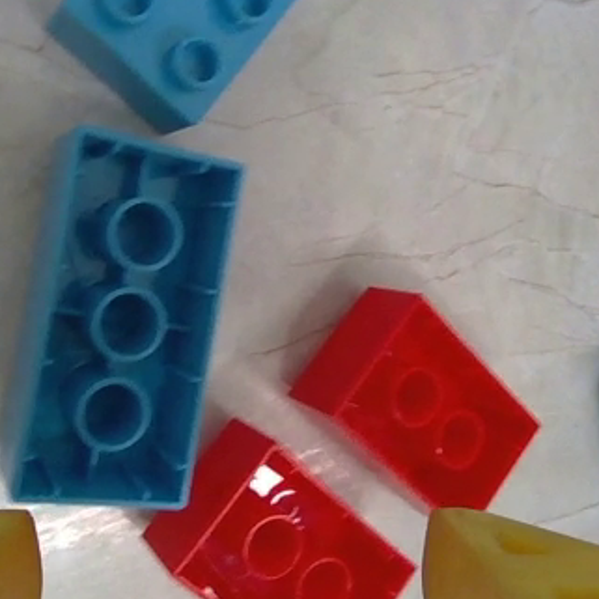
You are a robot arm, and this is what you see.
<question>What planar move lines the claw up with the red lego located at x=278, y=551, no forward motion (centimeters)? Count right and up as positive.</question>
<answer>[1.0, -4.0]</answer>
<question>How far must the jaws travel forward to reach the level of the red lego located at x=278, y=551 (centimeters)?</question>
<answer>3.8</answer>
